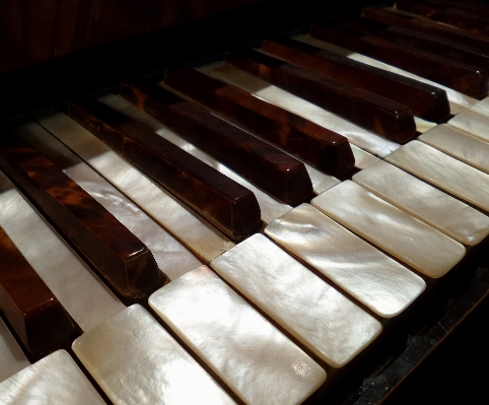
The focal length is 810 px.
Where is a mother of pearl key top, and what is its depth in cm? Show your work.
Pixel: (342, 261)
Endpoints: (271, 224), (415, 297)
Apparent size = √((415 − 271)² + (297 − 224)²) = 161 px
Actual size ≈ 4.3 cm
Depth = focal length × actual size / apparent size = 810 × 4.3 / 161 = 21.6 cm
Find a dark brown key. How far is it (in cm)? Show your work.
Pixel: (173, 170)
Endpoints: (72, 103), (259, 226)
Apparent size = √((259 − 72)² + (226 − 103)²) = 224 px
Actual size ≈ 6.6 cm
Depth = focal length × actual size / apparent size = 810 × 6.6 / 224 = 23.9 cm
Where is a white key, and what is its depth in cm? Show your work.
Pixel: (139, 188)
Endpoints: (44, 115), (220, 253)
Apparent size = √((220 − 44)² + (253 − 115)²) = 224 px
Actual size ≈ 6.6 cm
Depth = focal length × actual size / apparent size = 810 × 6.6 / 224 = 23.9 cm
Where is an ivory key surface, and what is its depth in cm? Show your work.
Pixel: (390, 229)
Endpoints: (323, 193), (455, 264)
Apparent size = √((455 − 323)² + (264 − 193)²) = 150 px
Actual size ≈ 4.3 cm
Depth = focal length × actual size / apparent size = 810 × 4.3 / 150 = 23.2 cm
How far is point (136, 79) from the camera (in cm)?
29.3
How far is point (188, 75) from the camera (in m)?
0.297
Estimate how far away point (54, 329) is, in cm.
19.3
